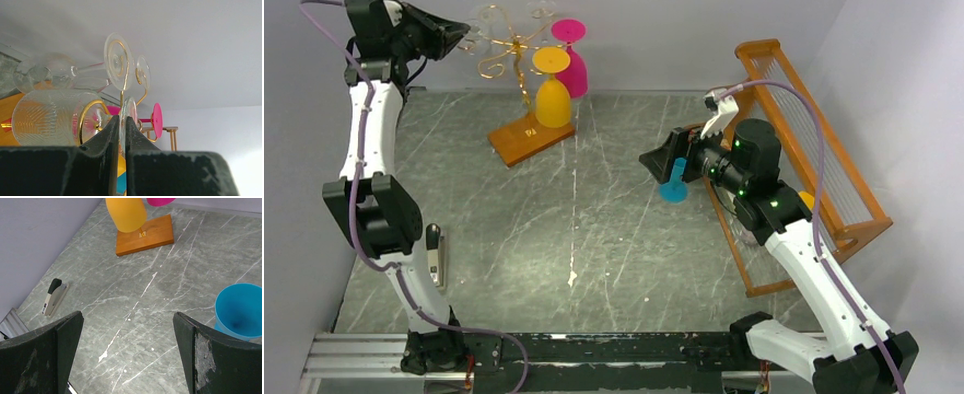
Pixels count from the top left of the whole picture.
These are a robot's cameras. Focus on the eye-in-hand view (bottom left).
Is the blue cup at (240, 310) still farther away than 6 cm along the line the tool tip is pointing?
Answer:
yep
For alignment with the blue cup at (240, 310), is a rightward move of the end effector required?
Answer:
yep
